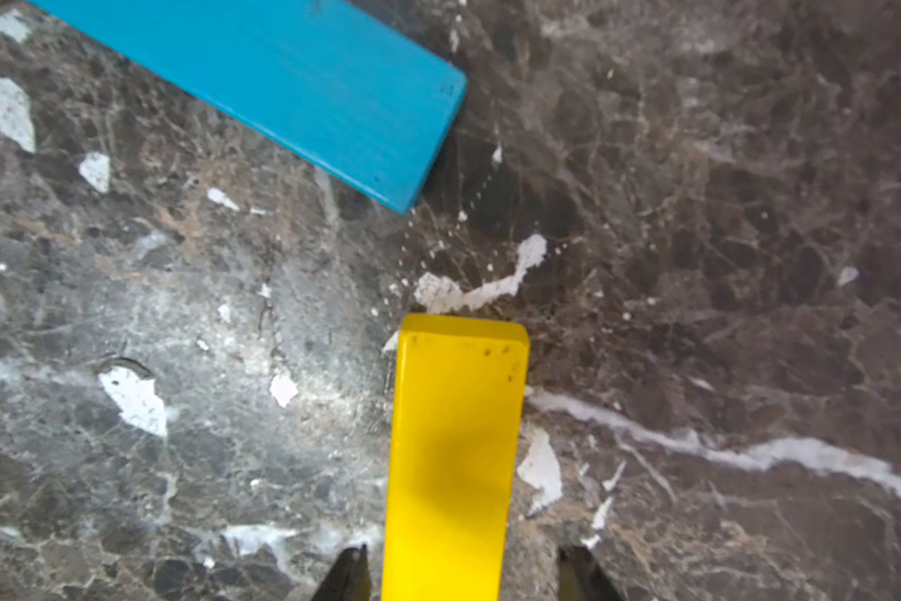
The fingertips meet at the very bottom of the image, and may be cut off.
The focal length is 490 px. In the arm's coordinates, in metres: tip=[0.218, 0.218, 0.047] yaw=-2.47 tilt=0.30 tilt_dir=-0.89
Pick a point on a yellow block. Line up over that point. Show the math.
Yellow block: at (454, 464)
Where the gripper would land: (463, 529)
Gap right in the picture ≈ -0.002 m
Gap up in the picture ≈ 0.015 m
Picture right, in the arm's axes = (cos(yaw), sin(yaw)) = (cos(-2.47), sin(-2.47)) = (-0.783, -0.622)
Picture up, in the arm's axes = (-sin(yaw), cos(yaw)) = (0.622, -0.783)
Move = gap right × picture right + gap up × picture up = -0.002 × (-0.783, -0.622) + 0.015 × (0.622, -0.783) = (0.011, -0.011) m
New position = tip + move = (0.218, 0.218) + (0.011, -0.011) = (0.229, 0.207) m
Length of the move = √(0.011² + (-0.011)²) = 0.016 m
Already lined up (within 0.02 m)? 0.016 < 0.02, so yes
